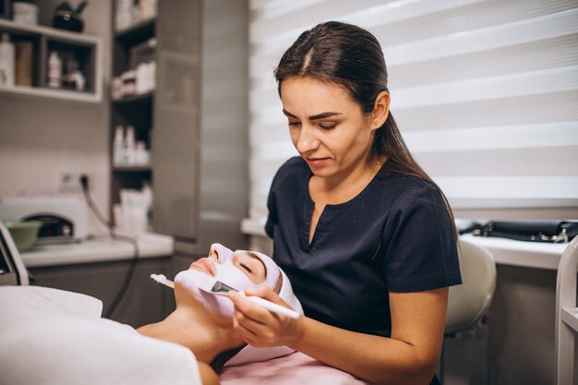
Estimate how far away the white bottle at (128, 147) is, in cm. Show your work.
Edges: (129, 125), (129, 165)
Real span ≈ 23.6 cm
Span in pixels = 165 − 125 = 40 px
Focal length ≈ 450 px
Distance = focal length × real span ÷ span in pixels = 450 × 23.6 ÷ 40 = 265.5 cm
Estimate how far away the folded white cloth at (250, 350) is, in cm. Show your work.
Edges: (283, 271), (226, 366)
Real span ≈ 22.8 cm
Span in pixels = √((283 − 226)² + (366 − 271)²) = 111 px
Distance = focal length × real span ÷ span in pixels = 450 × 22.8 ÷ 111 = 92.4 cm
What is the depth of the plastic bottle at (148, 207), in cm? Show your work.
Edges: (145, 182), (149, 230)
Real span ≈ 27.8 cm
Span in pixels = √((149 − 145)² + (230 − 182)²) = 48 px
Distance = focal length × real span ÷ span in pixels = 450 × 27.8 ÷ 48 = 260.6 cm
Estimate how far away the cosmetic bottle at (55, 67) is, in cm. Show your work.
Edges: (54, 50), (54, 88)
Real span ≈ 19.6 cm
Span in pixels = 88 − 50 = 38 px
Distance = focal length × real span ÷ span in pixels = 450 × 19.6 ÷ 38 = 232.1 cm
